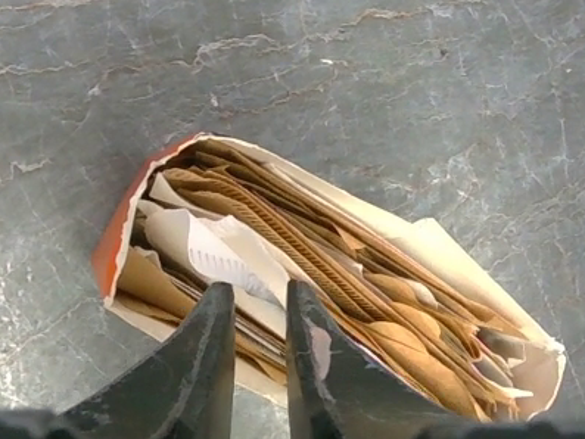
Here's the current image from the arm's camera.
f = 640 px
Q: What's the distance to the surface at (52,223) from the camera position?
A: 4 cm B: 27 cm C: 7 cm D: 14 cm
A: B: 27 cm
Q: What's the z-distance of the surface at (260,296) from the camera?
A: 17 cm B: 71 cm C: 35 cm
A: A: 17 cm
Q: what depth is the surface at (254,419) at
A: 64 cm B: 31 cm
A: B: 31 cm
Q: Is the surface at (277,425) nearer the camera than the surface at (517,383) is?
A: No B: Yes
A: A: No
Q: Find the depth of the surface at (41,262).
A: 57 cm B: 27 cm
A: B: 27 cm
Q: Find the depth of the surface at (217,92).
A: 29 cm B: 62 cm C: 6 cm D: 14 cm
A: A: 29 cm
